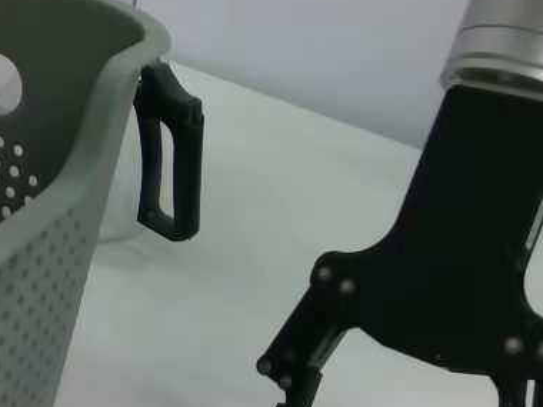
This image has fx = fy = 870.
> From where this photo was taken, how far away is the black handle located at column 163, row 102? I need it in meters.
about 0.522 m
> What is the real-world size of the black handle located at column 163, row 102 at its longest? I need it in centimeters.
about 11.1 cm
